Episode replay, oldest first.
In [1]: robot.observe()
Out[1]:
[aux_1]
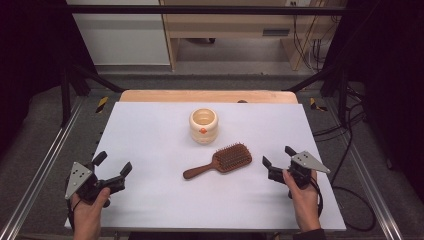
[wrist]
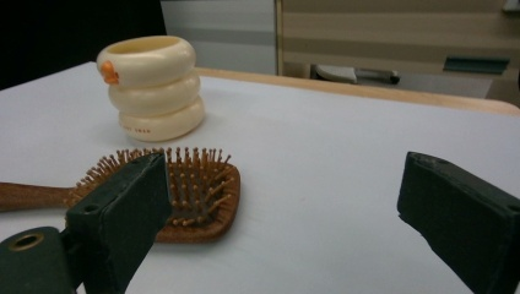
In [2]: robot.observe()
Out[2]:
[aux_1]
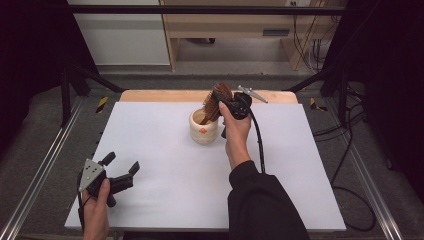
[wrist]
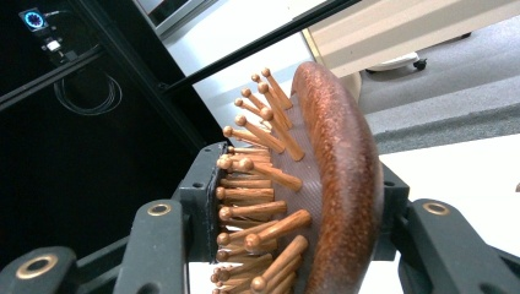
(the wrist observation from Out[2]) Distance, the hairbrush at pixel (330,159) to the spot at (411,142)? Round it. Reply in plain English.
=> The straight-line distance between the hairbrush at pixel (330,159) and the spot at (411,142) is 51 inches.
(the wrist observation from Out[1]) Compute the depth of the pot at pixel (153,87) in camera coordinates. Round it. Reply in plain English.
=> The distance between the lens and the pot at pixel (153,87) is 11 inches.
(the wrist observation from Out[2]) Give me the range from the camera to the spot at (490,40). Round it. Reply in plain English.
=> From the lens, the spot at (490,40) is about 56 inches away.
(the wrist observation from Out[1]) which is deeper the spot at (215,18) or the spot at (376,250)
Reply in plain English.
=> When the spot at (215,18) and the spot at (376,250) are compared by camera distance, the farther is the spot at (215,18).
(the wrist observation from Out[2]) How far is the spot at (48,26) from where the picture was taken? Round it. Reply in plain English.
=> The distance from the camera to the spot at (48,26) is 43 inches.
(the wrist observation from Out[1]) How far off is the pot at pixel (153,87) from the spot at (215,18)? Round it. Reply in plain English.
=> As the crow flies, the spot at (215,18) to the pot at pixel (153,87) is 56 inches.
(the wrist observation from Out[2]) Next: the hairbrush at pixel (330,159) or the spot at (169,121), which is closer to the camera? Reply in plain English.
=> Between the hairbrush at pixel (330,159) and the spot at (169,121), the one that comes first in depth is the hairbrush at pixel (330,159).
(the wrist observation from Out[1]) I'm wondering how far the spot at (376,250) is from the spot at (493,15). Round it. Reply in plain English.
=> As the crow flies, the spot at (493,15) to the spot at (376,250) is 52 inches.
